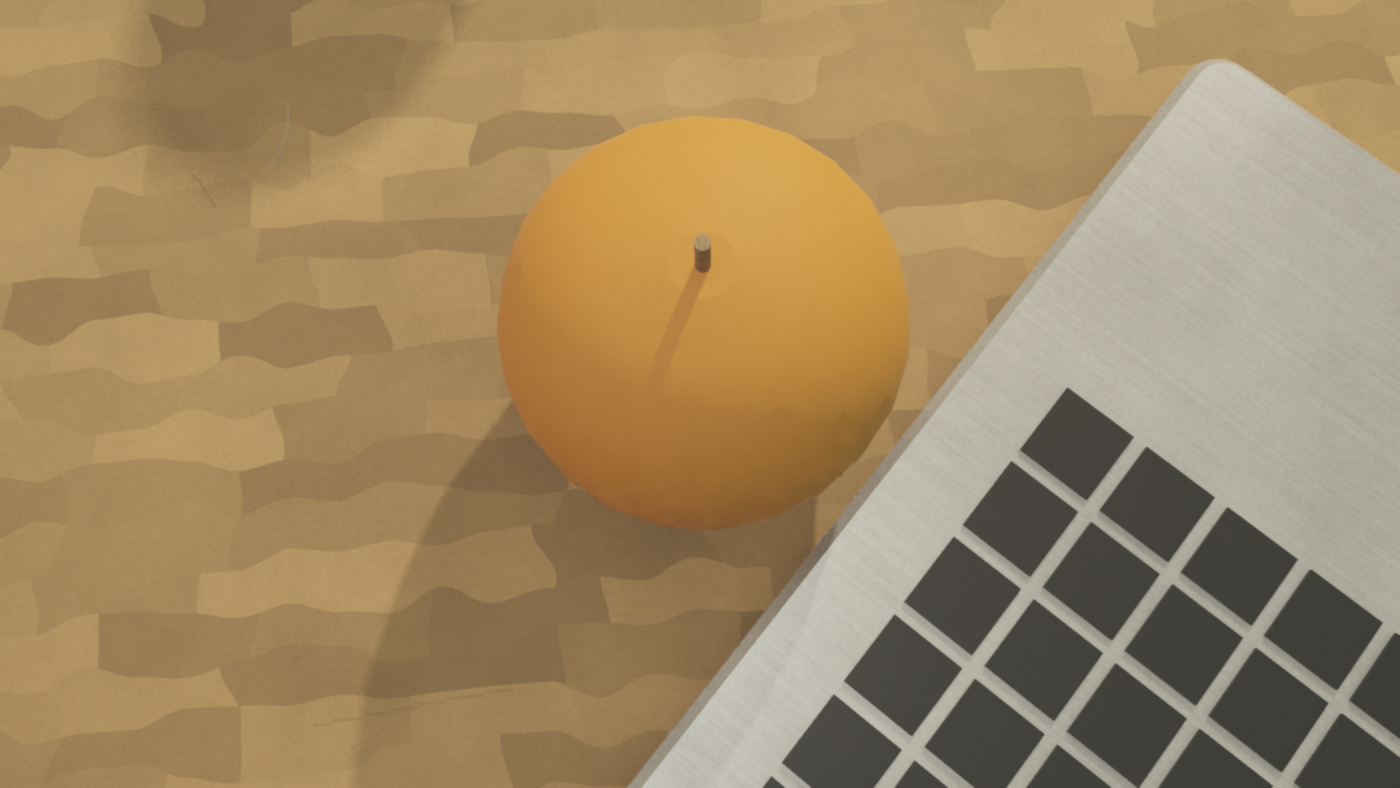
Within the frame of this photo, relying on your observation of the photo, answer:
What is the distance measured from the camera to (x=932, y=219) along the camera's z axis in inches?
9.84

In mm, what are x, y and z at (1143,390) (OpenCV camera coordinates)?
(88, -1, 229)

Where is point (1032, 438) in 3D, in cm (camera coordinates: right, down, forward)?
(6.5, 0.9, 22.7)

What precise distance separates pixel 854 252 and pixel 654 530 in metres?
0.08

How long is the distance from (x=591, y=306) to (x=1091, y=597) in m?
0.11

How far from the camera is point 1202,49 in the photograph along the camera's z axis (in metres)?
0.26

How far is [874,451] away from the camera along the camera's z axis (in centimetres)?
23.9

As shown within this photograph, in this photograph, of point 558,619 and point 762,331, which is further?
point 558,619

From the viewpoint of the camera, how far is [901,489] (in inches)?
8.88

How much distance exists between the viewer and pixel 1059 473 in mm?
225

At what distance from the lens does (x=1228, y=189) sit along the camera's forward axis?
0.782 ft

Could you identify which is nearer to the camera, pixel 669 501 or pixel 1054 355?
pixel 669 501

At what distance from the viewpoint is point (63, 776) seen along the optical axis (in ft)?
0.74

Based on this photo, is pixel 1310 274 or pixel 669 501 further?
pixel 1310 274

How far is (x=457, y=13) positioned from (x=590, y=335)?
11.9 cm

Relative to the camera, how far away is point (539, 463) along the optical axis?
0.24 meters

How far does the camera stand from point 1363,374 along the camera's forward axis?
23.0 centimetres

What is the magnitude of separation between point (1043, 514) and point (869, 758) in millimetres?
57

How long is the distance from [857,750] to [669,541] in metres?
0.06

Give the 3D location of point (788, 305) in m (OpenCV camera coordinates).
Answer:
(0.014, -0.014, 0.177)

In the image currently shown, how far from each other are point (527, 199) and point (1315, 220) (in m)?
0.17
